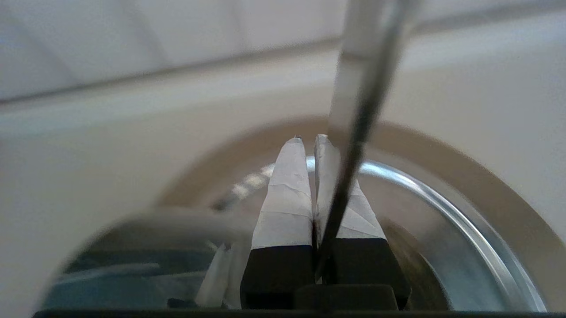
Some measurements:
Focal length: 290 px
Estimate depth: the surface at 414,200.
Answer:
21.5 centimetres.
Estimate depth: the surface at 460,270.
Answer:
18.7 centimetres.
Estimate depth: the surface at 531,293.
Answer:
17.1 centimetres.
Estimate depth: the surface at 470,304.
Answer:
17.6 centimetres.
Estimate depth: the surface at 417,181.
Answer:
21.7 centimetres.
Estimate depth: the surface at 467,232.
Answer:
19.4 centimetres.
